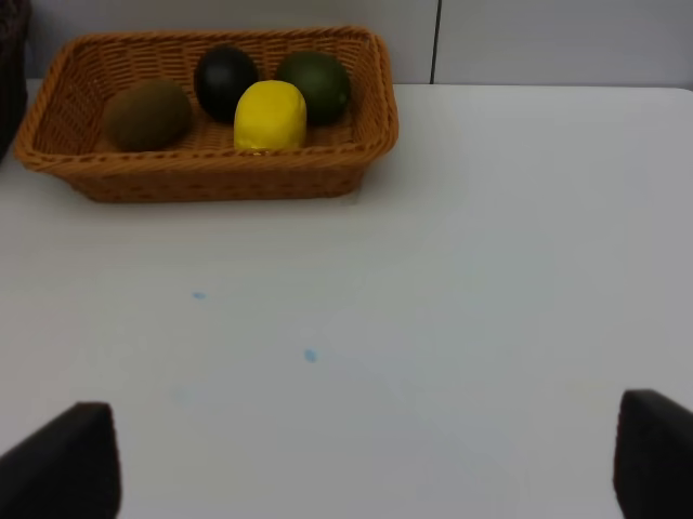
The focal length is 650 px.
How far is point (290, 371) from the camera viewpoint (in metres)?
0.430

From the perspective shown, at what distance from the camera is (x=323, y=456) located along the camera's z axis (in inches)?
15.28

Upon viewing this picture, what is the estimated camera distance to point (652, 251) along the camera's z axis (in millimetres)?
504

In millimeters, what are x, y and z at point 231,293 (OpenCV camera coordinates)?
(-84, 22, 477)

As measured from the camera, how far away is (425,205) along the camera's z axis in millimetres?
541

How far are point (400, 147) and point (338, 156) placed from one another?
12.3 cm

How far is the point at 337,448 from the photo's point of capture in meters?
0.392

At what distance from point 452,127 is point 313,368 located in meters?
0.297

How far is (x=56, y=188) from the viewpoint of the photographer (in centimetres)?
55.7

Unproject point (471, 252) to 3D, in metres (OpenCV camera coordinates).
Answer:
(0.096, -0.009, 0.504)

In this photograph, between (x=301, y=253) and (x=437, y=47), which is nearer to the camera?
(x=301, y=253)

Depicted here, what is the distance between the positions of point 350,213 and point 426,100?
0.595ft

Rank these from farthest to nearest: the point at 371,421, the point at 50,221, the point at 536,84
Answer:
1. the point at 536,84
2. the point at 50,221
3. the point at 371,421

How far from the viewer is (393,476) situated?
1.245 feet

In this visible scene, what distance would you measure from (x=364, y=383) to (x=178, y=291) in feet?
0.514

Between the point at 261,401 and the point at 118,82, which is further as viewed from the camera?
the point at 118,82

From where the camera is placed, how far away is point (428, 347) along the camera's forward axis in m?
0.442
